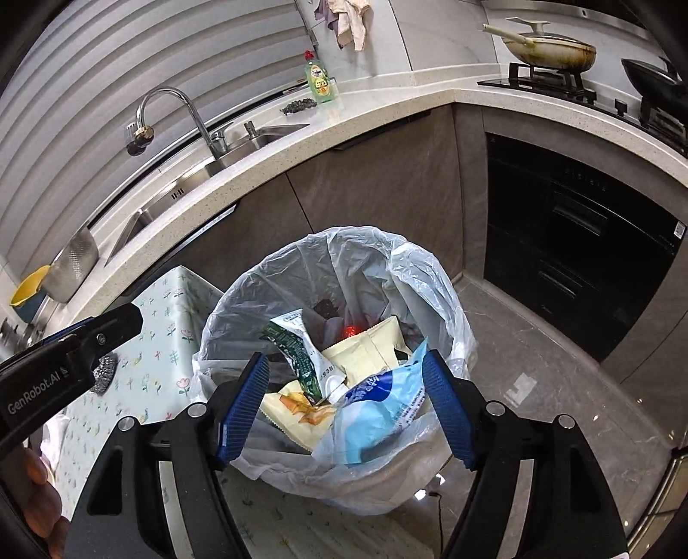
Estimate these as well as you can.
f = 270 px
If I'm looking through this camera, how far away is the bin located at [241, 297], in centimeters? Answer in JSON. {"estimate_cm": 28.3}
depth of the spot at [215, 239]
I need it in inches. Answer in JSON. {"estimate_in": 17.8}
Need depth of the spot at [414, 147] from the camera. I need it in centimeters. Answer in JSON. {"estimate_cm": 58.6}
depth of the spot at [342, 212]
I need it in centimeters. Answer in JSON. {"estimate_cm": 58.1}
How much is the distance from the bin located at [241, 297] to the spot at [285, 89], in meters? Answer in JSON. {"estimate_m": 1.000}
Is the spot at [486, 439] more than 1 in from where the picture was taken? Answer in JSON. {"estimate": true}
